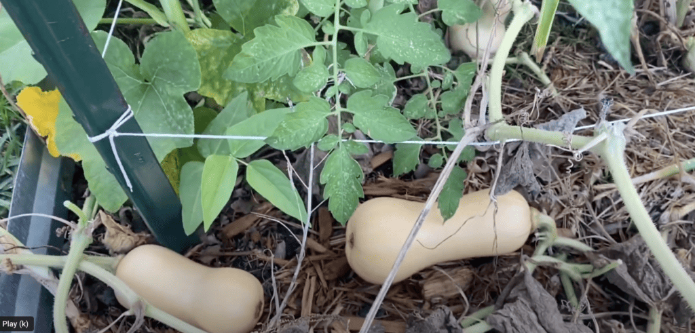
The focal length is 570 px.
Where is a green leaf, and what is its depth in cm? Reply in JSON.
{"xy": [272, 51], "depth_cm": 49.0}
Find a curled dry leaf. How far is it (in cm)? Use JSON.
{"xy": [120, 236], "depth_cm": 58.9}
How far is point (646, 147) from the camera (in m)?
0.690
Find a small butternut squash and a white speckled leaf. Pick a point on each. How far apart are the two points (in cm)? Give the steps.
Small butternut squash: pixel (434, 232), depth ≈ 60.6 cm
White speckled leaf: pixel (406, 37), depth ≈ 49.8 cm
Gap in the image plane ≈ 18.9 cm
Depth gap = 60.6 - 49.8 = 10.8 cm
Distance = √(gap in the image plane² + depth gap²) = √(18.9² + 10.8²) = 21.8 cm
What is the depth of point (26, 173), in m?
0.612
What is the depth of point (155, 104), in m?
0.530
